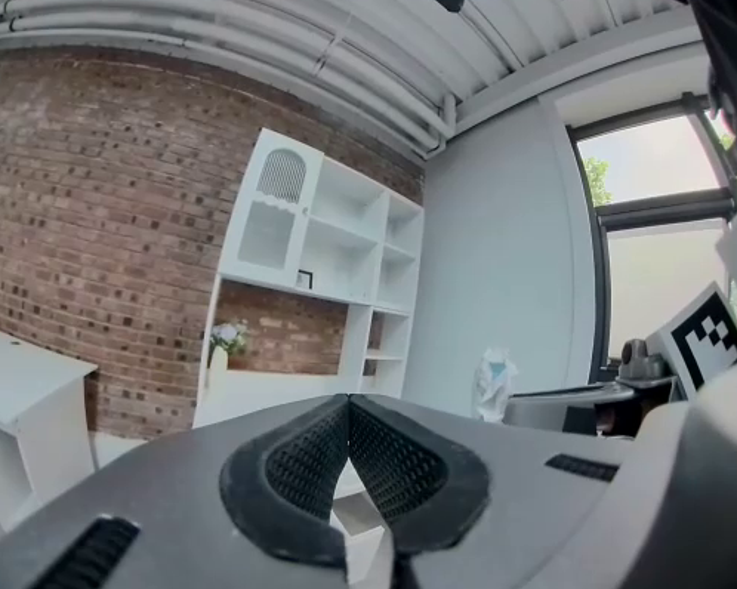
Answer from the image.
- Could you work out the distance between point (x=506, y=122) and the table at (x=258, y=392) (cm)? No need to be exact.
- ~226 cm
- Tell me if the table at (x=258, y=392) is farther away than point (x=506, y=122).
- No
- Measure how far point (x=376, y=281) and point (x=493, y=96) are from each other. [cm] No need to be exact.
- ~156 cm
- If you stretched a string from point (x=506, y=169) straight to point (x=347, y=228), how long would it be (cm)? No need to be exact.
- ~114 cm
- depth from camera for point (x=546, y=349)
[cm] No need to be exact.
- ~95 cm
